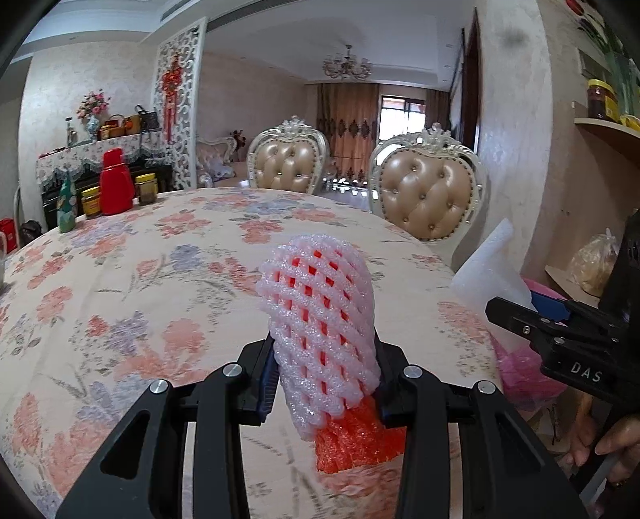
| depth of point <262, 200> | 0.792 m. |
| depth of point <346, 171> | 5.506 m. |
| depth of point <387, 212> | 1.078 m. |
